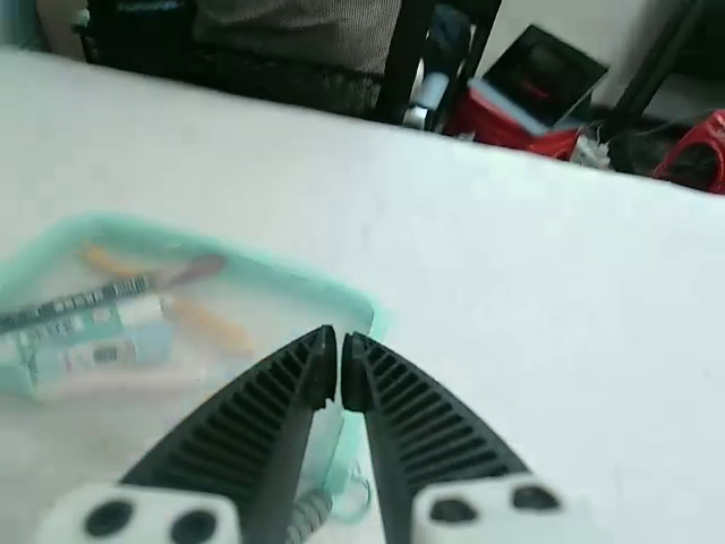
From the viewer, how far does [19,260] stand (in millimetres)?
300

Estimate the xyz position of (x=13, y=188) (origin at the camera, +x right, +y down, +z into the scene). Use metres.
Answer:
(-0.239, -0.055, 0.338)

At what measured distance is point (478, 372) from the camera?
1.001ft

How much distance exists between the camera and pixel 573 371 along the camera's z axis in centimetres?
31.9

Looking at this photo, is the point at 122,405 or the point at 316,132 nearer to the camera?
the point at 122,405

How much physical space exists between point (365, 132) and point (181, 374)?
27.3cm

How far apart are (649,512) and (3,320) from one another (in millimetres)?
355

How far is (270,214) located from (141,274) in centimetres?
9.6

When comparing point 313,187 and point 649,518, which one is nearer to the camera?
point 649,518

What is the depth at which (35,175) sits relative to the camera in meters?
0.35

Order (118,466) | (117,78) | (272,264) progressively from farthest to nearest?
1. (117,78)
2. (272,264)
3. (118,466)

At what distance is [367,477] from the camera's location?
10.05 inches

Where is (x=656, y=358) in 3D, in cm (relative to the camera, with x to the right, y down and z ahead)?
(18.7, 5.7, 34.0)

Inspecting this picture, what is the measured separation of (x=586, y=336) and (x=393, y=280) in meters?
0.13

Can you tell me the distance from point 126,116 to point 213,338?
23.2cm

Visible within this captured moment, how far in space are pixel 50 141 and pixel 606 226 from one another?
43.7 centimetres

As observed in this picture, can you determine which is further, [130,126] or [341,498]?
[130,126]

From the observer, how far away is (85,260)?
308mm

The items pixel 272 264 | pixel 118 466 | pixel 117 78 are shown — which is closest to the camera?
pixel 118 466

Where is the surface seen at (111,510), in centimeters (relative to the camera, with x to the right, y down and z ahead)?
(-3.8, 3.5, 7.4)

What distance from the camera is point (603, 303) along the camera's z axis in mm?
364

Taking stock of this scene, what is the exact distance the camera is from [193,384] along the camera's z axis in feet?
0.88

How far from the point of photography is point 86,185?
351 millimetres
